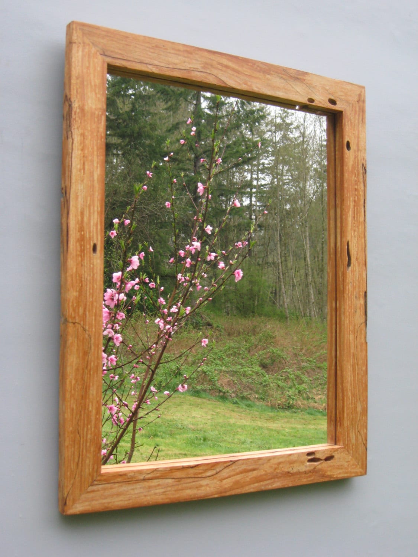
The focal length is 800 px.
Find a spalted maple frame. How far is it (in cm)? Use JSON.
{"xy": [89, 276], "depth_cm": 118.4}
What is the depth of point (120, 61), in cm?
120.9
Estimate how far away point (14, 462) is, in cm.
115.9
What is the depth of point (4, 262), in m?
1.166
